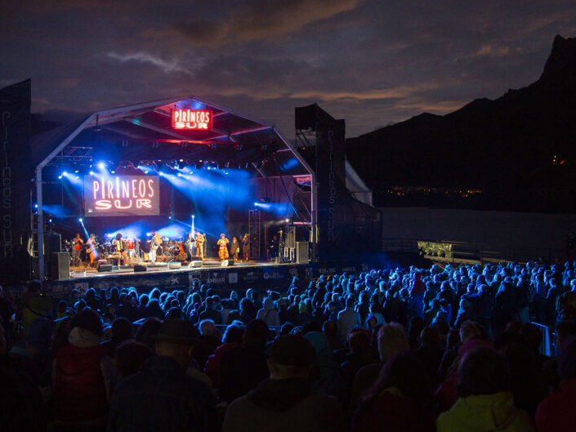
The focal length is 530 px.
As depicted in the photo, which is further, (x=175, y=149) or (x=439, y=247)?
(x=439, y=247)

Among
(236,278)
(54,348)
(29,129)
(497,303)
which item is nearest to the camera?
(54,348)

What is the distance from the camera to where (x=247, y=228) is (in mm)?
22991

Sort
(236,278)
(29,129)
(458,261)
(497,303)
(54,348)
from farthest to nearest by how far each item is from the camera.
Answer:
(458,261) > (236,278) > (29,129) > (497,303) > (54,348)

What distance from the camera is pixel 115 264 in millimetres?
19306

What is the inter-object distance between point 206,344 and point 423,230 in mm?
59602

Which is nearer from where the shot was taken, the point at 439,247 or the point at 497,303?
the point at 497,303

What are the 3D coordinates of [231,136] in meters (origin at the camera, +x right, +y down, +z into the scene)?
(-2.20, -3.10, 20.86)

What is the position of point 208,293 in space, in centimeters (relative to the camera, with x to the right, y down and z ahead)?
(-132, 130, 896)

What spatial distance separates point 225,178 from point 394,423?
2139cm

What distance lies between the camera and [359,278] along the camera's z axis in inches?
473

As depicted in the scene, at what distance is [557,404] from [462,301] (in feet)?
18.3

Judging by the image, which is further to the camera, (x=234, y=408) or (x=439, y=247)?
(x=439, y=247)

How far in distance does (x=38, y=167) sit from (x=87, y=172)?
164 inches

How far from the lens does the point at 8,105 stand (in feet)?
46.8

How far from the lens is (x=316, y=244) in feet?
64.3

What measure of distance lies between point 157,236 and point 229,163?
397 cm

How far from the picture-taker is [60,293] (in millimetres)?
14819

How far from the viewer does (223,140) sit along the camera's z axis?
835 inches

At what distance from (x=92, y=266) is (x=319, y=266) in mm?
7972

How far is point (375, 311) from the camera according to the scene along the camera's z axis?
757 centimetres

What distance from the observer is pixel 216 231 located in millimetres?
23003

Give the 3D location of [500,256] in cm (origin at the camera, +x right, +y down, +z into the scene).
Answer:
(979, 184, 2459)
